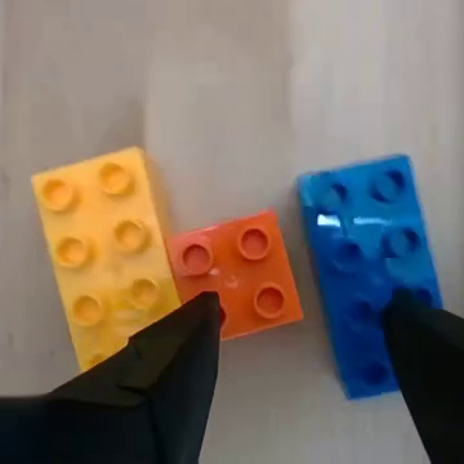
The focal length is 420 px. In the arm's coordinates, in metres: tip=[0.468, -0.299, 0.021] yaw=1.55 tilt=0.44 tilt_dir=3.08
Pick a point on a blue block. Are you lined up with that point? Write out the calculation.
Blue block: pixel (373, 268)
Spot straight below the gripper: (299, 305)
Offset right in the picture ≈ 0.019 m
Offset up in the picture ≈ 0.009 m
Picture right, in the arm's axes = (cos(yaw), sin(yaw)) = (cos(1.55), sin(1.55)) = (0.021, 1.000)
Picture up, in the arm's axes = (-sin(yaw), cos(yaw)) = (-1.000, 0.021)
Move = offset right × picture right + offset up × picture up = 0.019 × (0.021, 1.000) + 0.009 × (-1.000, 0.021) = (-0.009, 0.019) m
Goal = tip + move = (0.468, -0.299) + (-0.009, 0.019) = (0.459, -0.280) m
Length of the move = √((-0.009)² + 0.019²) = 0.021 m
Lined up (within 0.02 m)? 0.021 ≥ 0.02, so no
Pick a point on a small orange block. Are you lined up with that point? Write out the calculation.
Small orange block: pixel (236, 273)
Spot straight below the gripper: (299, 305)
Offset right in the picture ≈ -0.016 m
Offset up in the picture ≈ 0.009 m
Picture right, in the arm's axes = (cos(yaw), sin(yaw)) = (cos(1.55), sin(1.55)) = (0.021, 1.000)
Picture up, in the arm's axes = (-sin(yaw), cos(yaw)) = (-1.000, 0.021)
Move = offset right × picture right + offset up × picture up = -0.016 × (0.021, 1.000) + 0.009 × (-1.000, 0.021) = (-0.009, -0.016) m
Goal = tip + move = (0.468, -0.299) + (-0.009, -0.016) = (0.459, -0.315) m
Length of the move = √((-0.009)² + (-0.016)²) = 0.018 m
Lined up (within 0.02 m)? 0.018 < 0.02, so yes
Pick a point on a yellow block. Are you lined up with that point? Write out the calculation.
Yellow block: pixel (98, 249)
Spot straight below the gripper: (299, 305)
Offset right in the picture ≈ -0.051 m
Offset up in the picture ≈ 0.015 m
Picture right, in the arm's axes = (cos(yaw), sin(yaw)) = (cos(1.55), sin(1.55)) = (0.021, 1.000)
Picture up, in the arm's axes = (-sin(yaw), cos(yaw)) = (-1.000, 0.021)
Move = offset right × picture right + offset up × picture up = -0.051 × (0.021, 1.000) + 0.015 × (-1.000, 0.021) = (-0.016, -0.051) m
Goal = tip + move = (0.468, -0.299) + (-0.016, -0.051) = (0.452, -0.350) m
Length of the move = √((-0.016)² + (-0.051)²) = 0.053 m
Lined up (within 0.02 m)? 0.053 ≥ 0.02, so no
